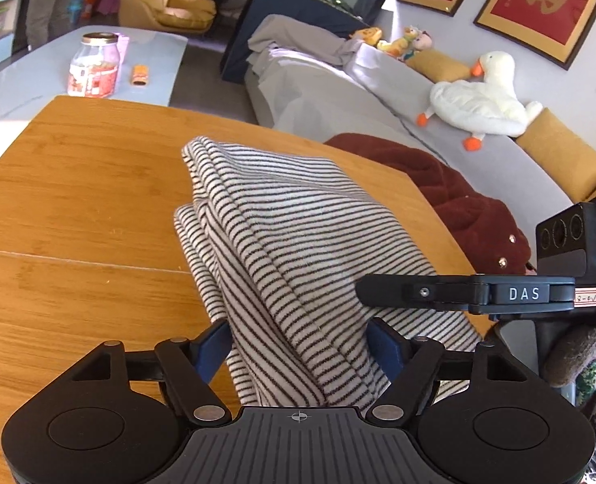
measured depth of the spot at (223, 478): 38 millimetres.
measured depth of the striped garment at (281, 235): 139 millimetres.
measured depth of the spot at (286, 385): 111 millimetres.
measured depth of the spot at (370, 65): 1679 millimetres.
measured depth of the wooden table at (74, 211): 179 millimetres.
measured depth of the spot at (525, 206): 847 millimetres.
